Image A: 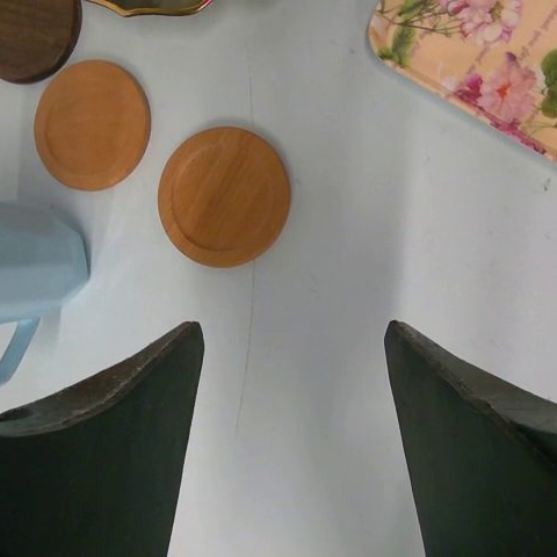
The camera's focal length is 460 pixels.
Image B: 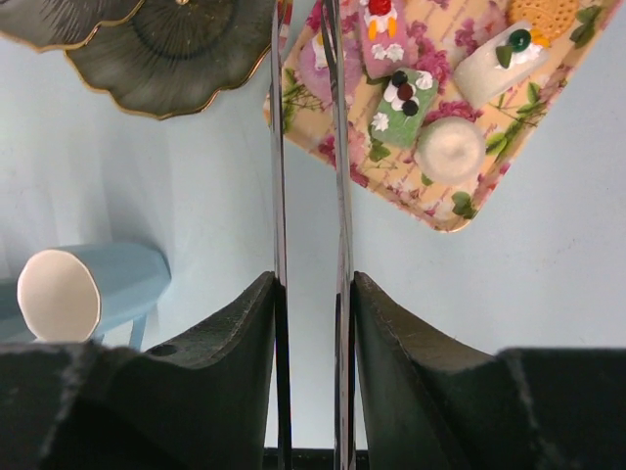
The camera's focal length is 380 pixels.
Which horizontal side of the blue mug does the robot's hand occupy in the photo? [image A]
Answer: right
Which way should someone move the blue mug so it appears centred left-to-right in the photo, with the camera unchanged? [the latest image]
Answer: right
